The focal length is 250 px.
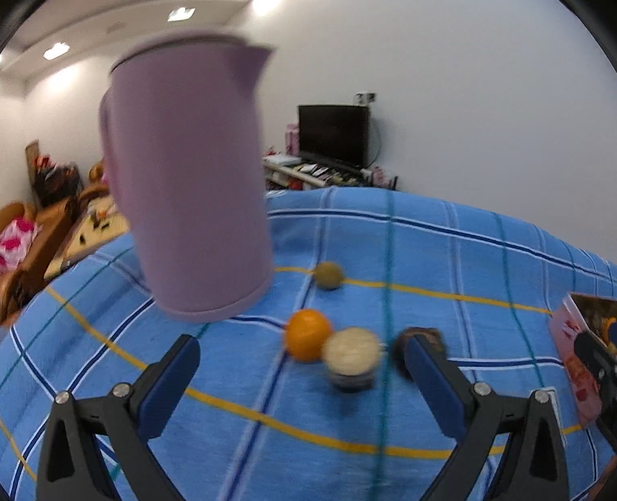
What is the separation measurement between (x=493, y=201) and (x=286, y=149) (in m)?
1.889

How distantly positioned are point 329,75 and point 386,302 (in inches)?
82.38

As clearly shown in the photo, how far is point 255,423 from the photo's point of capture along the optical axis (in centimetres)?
11.9

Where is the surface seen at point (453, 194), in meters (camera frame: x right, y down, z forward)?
(0.845, -0.337, 1.242)

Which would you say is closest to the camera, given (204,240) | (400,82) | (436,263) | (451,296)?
(204,240)

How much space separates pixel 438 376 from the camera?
0.238 ft

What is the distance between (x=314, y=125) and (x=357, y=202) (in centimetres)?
180.7

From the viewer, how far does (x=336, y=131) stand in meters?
1.659

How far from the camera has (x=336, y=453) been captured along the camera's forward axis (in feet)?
0.347

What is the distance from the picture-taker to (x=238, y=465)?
3.67 inches

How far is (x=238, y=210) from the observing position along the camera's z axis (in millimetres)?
177

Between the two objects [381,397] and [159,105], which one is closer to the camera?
[159,105]

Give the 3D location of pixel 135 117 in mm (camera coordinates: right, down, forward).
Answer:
(-110, -88, 113)

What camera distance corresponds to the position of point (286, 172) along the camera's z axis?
1.936 metres

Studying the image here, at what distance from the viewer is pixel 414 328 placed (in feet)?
0.550

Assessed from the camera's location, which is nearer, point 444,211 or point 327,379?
point 327,379

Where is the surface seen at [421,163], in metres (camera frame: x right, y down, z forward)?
(0.700, -0.545, 1.351)

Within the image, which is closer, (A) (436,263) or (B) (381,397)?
(B) (381,397)

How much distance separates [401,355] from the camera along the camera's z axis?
0.533 feet

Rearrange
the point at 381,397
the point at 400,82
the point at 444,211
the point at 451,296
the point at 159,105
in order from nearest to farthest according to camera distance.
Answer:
the point at 159,105 < the point at 381,397 < the point at 451,296 < the point at 444,211 < the point at 400,82

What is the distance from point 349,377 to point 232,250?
0.409ft

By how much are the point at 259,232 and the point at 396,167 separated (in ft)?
5.103

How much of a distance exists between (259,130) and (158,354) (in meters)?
0.199
